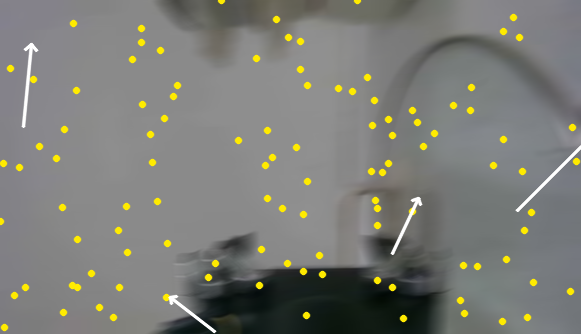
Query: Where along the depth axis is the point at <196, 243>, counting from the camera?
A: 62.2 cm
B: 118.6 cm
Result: A
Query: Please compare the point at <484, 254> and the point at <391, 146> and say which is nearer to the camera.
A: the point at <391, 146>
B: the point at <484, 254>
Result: B
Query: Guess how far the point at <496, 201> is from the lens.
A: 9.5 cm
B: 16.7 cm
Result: B
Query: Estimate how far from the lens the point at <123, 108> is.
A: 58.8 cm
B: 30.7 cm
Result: A
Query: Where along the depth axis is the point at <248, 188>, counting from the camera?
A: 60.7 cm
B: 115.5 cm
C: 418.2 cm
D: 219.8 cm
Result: A
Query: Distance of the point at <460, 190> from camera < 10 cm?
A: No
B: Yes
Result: A
